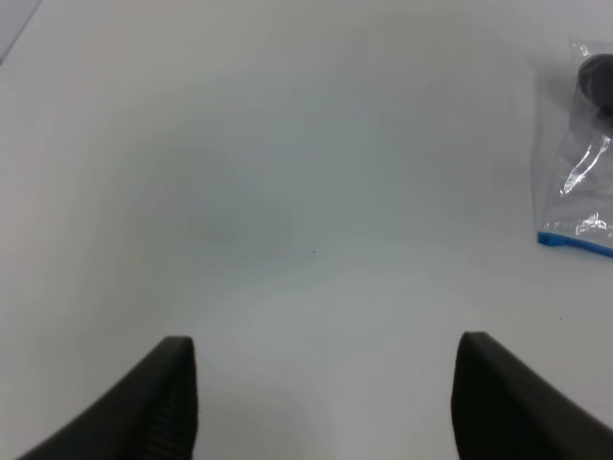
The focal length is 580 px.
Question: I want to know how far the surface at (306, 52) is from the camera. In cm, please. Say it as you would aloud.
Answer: Fifty-six centimetres

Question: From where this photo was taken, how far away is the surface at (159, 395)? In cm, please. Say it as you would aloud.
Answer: Ten centimetres

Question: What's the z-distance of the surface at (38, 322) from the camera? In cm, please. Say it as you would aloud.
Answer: Thirty-seven centimetres

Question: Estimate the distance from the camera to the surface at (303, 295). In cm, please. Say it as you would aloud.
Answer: Thirty-nine centimetres

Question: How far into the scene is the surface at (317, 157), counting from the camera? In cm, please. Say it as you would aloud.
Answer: Forty-eight centimetres

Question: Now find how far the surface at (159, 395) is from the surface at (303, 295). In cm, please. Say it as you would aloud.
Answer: Thirty centimetres

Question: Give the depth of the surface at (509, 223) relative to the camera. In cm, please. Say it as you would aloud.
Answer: Forty-four centimetres

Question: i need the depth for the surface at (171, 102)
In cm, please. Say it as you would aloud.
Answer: Fifty-one centimetres

